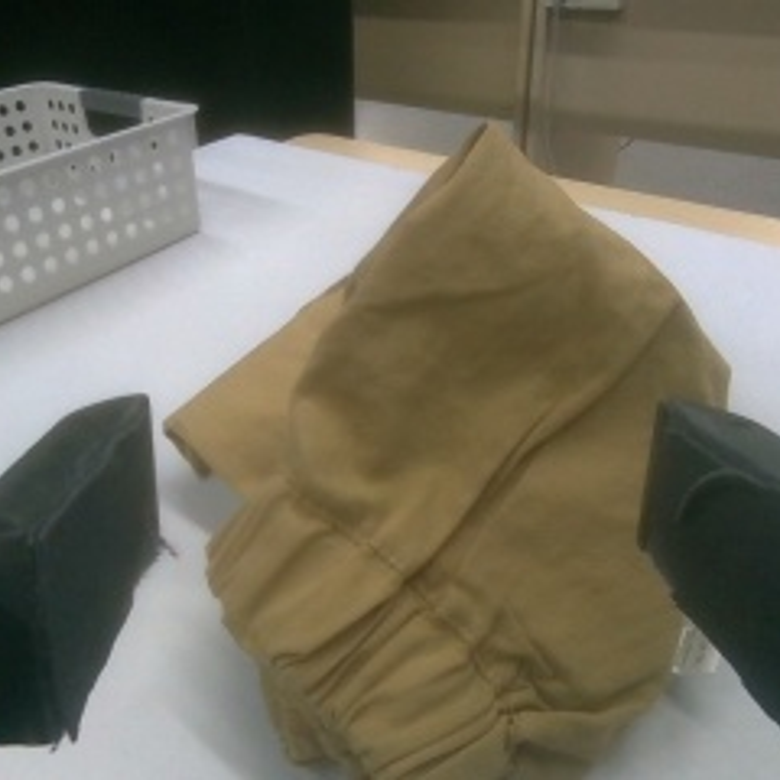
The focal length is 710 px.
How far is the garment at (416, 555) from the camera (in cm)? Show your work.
Physical size ≈ 15.4 cm
Edge pixels: (266, 696), (684, 306)
Size in pixels = √((684 − 266)² + (696 − 306)²) = 572 px
Depth = focal length × physical size ÷ size in pixels = 710 × 15.4 ÷ 572 = 19.1 cm
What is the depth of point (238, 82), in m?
1.035
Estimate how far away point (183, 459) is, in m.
0.300
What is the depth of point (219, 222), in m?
0.510
